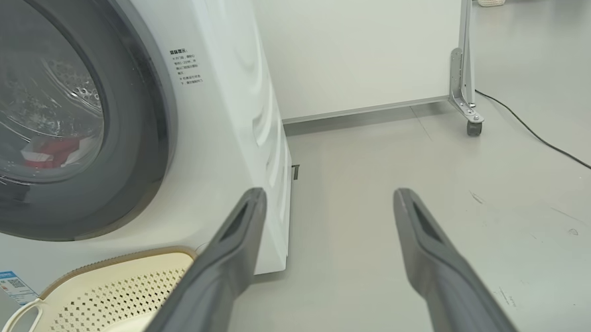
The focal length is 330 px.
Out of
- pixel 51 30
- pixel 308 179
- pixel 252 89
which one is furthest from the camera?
pixel 308 179

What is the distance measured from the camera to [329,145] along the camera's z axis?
0.940m

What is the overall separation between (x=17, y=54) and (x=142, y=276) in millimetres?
359

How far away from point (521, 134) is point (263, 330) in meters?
0.760

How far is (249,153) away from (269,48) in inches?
20.62

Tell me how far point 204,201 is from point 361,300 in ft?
0.937

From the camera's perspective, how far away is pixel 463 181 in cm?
69.8

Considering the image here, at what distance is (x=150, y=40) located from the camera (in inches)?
13.76

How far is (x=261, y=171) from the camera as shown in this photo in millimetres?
507

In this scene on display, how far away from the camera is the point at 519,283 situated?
47.7 cm

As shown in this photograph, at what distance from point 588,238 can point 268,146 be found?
1.854ft

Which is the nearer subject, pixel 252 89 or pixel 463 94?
pixel 252 89

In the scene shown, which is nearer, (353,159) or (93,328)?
(93,328)

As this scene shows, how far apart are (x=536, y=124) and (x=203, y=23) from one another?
860 millimetres

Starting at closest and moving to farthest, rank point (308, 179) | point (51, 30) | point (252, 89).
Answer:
point (51, 30) → point (252, 89) → point (308, 179)

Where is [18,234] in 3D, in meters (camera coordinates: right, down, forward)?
(-0.358, 0.089, 0.430)

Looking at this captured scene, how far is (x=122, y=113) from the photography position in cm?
38.1

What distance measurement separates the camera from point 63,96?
42.0 centimetres

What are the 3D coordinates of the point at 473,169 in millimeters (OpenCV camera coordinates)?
(404, 7, 726)

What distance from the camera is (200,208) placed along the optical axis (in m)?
0.488

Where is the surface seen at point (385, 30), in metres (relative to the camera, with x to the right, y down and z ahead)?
(0.238, -0.364, 0.861)

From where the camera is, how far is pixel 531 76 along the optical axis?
1.054 metres

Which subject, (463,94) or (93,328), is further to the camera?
(463,94)
